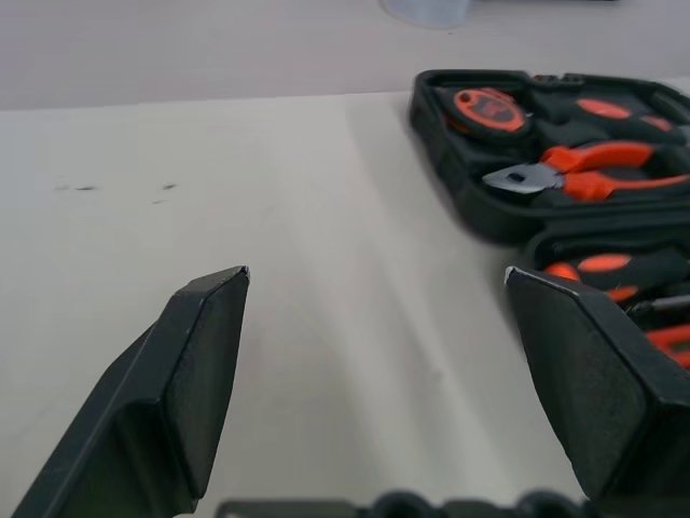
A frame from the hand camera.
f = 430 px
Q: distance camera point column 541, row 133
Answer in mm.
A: about 264 millimetres
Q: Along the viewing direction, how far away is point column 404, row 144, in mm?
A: about 281 millimetres
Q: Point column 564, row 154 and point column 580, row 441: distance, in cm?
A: about 21 centimetres
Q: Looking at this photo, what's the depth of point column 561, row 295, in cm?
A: about 8 centimetres
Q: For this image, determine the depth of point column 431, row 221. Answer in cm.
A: about 24 centimetres
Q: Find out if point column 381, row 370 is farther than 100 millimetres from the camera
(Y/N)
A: Y
